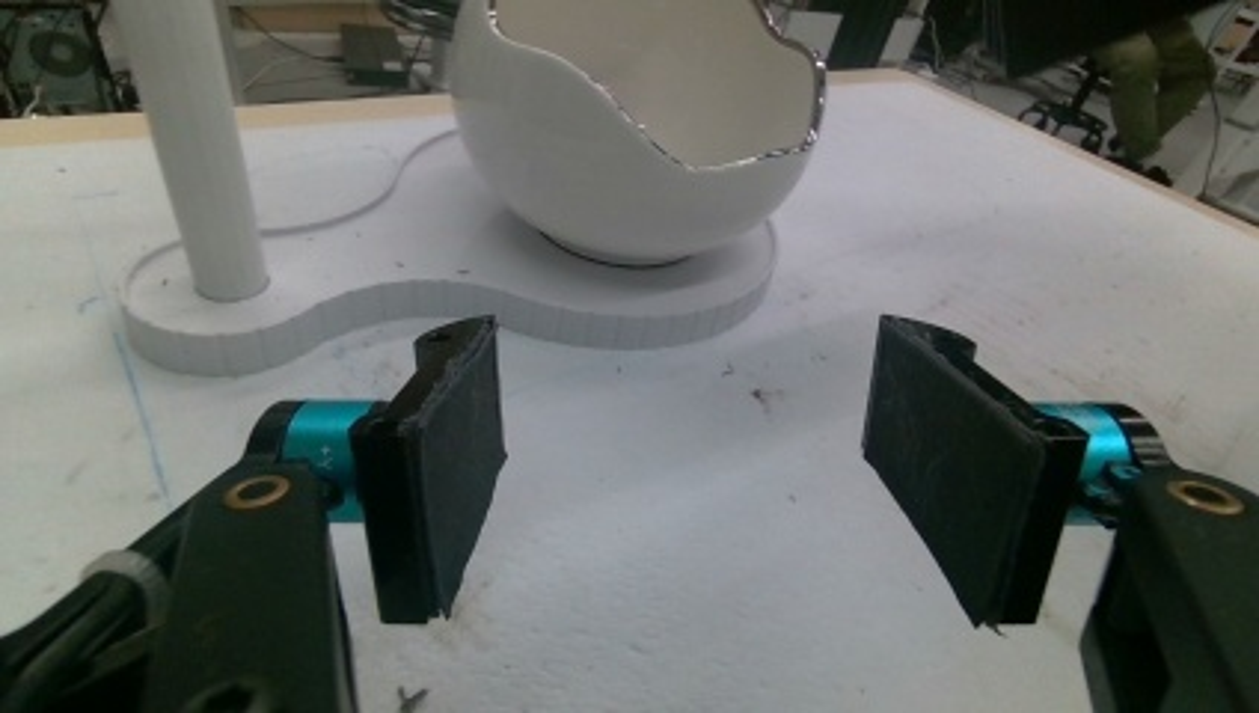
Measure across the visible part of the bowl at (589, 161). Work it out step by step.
Physical size ≈ 12.6 cm
Edge pixels: (461, 132), (818, 132)
Apparent size = 818 − 461 = 357 px
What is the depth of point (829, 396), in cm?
23.6
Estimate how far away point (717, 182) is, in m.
0.203
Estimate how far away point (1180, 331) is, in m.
0.332
